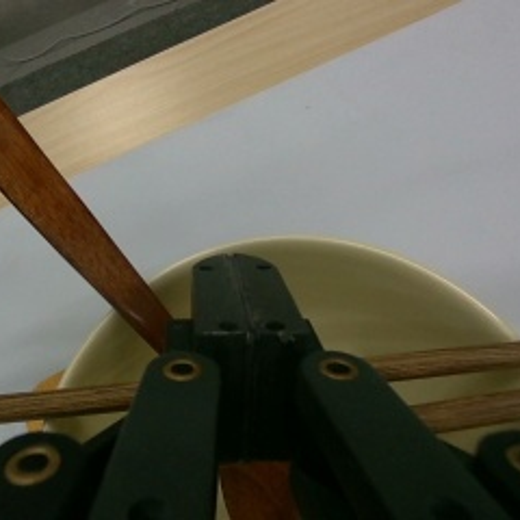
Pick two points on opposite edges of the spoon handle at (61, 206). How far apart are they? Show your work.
Physical size ≈ 1.4 cm
Edges: (37, 229), (75, 194)
Size in the image = √((75 - 37)² + (229 - 194)²) = 52 px
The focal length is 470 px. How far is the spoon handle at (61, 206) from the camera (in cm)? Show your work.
Depth = focal length · physical size / size in the image = 470 · 1.4 / 52 = 12.7 cm
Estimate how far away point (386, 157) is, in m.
0.222
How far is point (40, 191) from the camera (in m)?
0.125
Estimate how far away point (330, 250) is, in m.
0.128
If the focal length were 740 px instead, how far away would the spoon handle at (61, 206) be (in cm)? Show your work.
Depth = focal length · physical size / size in the image = 740 · 1.4 / 52 = 19.9 cm
